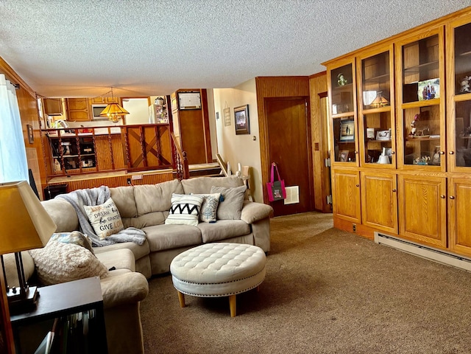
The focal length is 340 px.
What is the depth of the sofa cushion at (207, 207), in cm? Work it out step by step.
Opposite edges: (208, 193), (208, 222)
Actual size ≈ 33.6 cm
Size in pixels = 222 - 193 = 29 px
Depth = focal length · actual size / size in pixels = 340 · 33.6 / 29 = 393.9 cm
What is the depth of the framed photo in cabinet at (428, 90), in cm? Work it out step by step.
Opposite edges: (428, 79), (428, 100)
Actual size ≈ 20.4 cm
Size in pixels = 100 - 79 = 21 px
Depth = focal length · actual size / size in pixels = 340 · 20.4 / 21 = 330.3 cm
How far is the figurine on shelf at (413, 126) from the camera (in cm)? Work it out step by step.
Opposite edges: (415, 114), (412, 136)
Actual size ≈ 24.4 cm
Size in pixels = √((415 - 412)² + (136 - 114)²) = 22 px
Depth = focal length · actual size / size in pixels = 340 · 24.4 / 22 = 377.1 cm
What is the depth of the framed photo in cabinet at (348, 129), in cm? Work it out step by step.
Opposite edges: (347, 119), (347, 141)
Actual size ≈ 29.3 cm
Size in pixels = 141 - 119 = 22 px
Depth = focal length · actual size / size in pixels = 340 · 29.3 / 22 = 452.8 cm
